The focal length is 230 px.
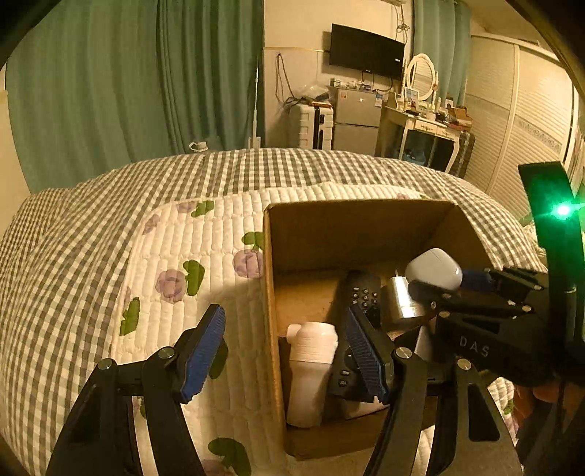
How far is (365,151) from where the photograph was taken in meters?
1.73

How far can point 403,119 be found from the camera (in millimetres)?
1489

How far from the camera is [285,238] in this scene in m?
0.22

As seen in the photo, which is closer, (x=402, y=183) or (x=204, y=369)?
(x=204, y=369)

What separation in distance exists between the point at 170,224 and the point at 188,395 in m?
0.30

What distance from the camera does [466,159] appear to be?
1.66 meters

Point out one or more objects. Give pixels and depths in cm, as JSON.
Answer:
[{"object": "white bottle", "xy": [311, 370], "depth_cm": 17.1}, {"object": "case", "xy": [434, 269], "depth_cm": 15.7}, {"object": "suitcase", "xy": [311, 124], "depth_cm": 149.7}, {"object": "small fridge", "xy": [354, 121], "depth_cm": 153.2}, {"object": "white floral quilt", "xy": [190, 278], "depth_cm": 25.5}, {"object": "box", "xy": [347, 227], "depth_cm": 22.0}]

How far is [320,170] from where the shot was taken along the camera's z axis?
409 mm

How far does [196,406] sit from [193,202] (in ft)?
0.97

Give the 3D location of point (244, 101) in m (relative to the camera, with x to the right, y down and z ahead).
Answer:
(-0.356, -1.359, 1.706)

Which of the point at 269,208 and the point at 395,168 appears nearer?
the point at 269,208

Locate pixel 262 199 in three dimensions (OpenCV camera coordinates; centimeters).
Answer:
(-3.4, -8.2, 35.1)

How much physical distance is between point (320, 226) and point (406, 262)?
0.489ft

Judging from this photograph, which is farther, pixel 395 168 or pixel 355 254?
pixel 395 168

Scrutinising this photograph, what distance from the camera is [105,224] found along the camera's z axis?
11.13 inches

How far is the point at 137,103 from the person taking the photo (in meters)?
1.09

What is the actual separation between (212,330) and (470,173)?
277.8cm

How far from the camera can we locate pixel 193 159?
0.45 m
